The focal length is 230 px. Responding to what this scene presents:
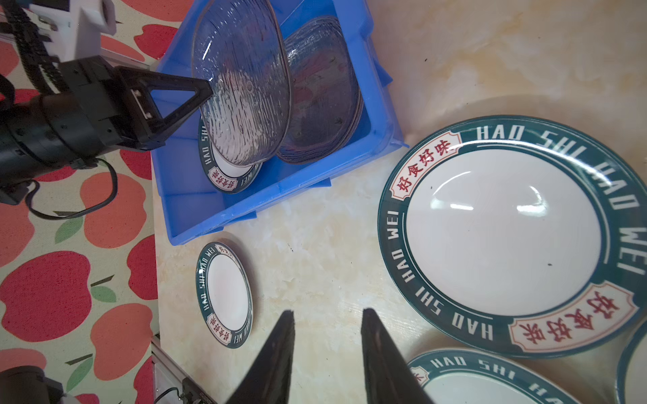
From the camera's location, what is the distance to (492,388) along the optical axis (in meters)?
0.20

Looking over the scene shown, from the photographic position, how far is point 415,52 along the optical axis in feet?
0.73

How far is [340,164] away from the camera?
0.549ft

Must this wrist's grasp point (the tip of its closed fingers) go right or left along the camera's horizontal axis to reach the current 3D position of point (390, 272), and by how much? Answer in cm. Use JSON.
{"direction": "right", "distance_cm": 6.5}

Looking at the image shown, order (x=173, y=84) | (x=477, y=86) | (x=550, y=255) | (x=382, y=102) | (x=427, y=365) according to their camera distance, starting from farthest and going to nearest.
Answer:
(x=173, y=84) → (x=427, y=365) → (x=477, y=86) → (x=550, y=255) → (x=382, y=102)

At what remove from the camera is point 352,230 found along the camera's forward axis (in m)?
0.27

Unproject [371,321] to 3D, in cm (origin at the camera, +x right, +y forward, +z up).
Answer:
(1.6, 8.3, -4.4)

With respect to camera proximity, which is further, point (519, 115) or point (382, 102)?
point (519, 115)

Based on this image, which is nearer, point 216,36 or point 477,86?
point 477,86

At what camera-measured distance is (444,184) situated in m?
0.21

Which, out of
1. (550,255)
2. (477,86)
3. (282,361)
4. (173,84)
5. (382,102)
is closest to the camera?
(282,361)

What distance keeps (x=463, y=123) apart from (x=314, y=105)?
0.536 ft

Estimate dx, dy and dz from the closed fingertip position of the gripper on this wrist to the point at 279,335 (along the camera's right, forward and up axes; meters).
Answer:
(-0.015, -0.020, 0.006)

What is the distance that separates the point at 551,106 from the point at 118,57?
2.818ft

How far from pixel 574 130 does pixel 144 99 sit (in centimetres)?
36.0

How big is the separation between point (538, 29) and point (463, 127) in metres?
0.08

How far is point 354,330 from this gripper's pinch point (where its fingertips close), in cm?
21.7

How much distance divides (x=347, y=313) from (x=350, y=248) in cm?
7.8

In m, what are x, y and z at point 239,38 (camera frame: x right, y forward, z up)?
(-0.085, 0.216, 0.139)

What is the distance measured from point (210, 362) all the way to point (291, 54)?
0.58 meters

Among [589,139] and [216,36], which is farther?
[216,36]

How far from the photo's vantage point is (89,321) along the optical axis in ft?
1.87

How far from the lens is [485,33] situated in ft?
0.63

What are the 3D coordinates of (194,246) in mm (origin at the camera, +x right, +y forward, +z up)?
(-294, 499, -109)

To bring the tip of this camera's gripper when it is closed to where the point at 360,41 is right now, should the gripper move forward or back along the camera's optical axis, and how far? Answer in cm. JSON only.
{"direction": "forward", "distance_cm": 5.8}

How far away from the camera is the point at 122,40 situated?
527 mm

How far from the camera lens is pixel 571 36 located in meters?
0.16
